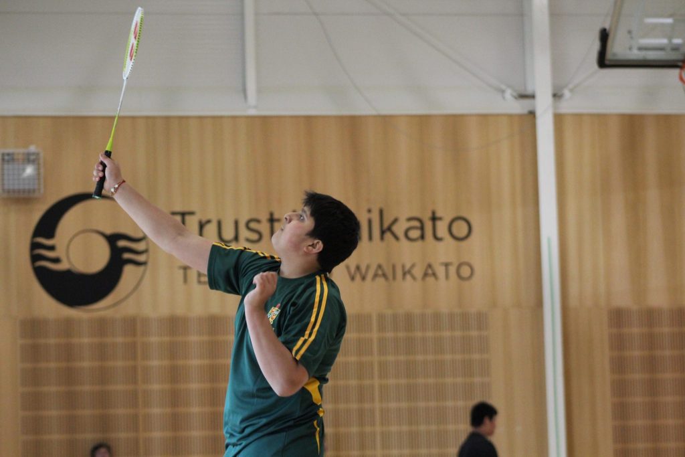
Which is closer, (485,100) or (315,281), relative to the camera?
(315,281)

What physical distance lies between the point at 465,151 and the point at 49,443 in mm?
5460

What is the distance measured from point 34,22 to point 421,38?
423 cm

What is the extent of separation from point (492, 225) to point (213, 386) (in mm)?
3537

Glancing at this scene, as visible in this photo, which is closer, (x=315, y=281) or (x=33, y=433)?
(x=315, y=281)

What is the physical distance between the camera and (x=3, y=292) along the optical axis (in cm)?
1599

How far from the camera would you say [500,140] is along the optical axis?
17344 millimetres

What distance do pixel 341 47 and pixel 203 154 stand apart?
1984mm

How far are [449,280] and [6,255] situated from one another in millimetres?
4703

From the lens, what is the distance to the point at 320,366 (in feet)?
19.6

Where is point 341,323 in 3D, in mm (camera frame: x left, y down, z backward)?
(4, 376, -6199)

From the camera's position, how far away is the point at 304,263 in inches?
247

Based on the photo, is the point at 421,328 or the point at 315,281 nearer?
the point at 315,281

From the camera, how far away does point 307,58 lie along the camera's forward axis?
17109 mm

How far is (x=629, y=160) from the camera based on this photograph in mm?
17469

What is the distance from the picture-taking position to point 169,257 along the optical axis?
1645cm

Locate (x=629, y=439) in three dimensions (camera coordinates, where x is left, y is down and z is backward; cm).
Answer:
(-310, 228, -1692)

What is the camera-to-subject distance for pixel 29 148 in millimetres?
16219

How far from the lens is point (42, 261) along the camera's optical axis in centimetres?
1616

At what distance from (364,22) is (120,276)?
392 cm

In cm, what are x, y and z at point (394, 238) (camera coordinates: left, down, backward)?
(-56, 11, -1695)
